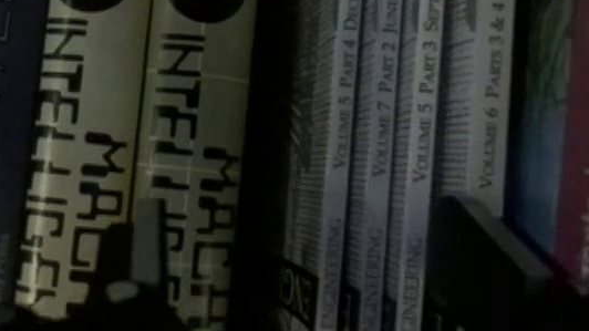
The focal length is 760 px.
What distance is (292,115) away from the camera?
8.07 inches

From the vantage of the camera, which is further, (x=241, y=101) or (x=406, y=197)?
(x=241, y=101)

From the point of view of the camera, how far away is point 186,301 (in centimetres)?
20.2

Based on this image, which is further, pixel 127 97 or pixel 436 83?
pixel 127 97

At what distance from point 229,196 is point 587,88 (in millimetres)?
89

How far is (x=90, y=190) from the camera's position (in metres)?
0.20

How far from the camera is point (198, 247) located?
0.665ft

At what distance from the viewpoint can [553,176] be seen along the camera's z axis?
17.6 centimetres

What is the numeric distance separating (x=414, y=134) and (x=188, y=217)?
0.207ft

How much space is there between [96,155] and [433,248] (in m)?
0.09

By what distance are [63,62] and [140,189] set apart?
1.57 inches

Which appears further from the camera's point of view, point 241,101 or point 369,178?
point 241,101

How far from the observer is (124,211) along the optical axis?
0.20 m

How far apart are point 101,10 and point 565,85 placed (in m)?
0.11

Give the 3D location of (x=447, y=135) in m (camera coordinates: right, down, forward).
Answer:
(0.033, -0.007, 0.175)

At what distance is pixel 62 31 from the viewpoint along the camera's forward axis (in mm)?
194

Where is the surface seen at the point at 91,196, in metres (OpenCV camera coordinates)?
(-0.054, 0.008, 0.196)

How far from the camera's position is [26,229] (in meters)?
0.19

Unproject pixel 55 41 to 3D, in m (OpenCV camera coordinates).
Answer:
(-0.064, -0.033, 0.194)

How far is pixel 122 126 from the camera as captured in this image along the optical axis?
0.651 ft

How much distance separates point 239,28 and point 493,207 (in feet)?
0.27
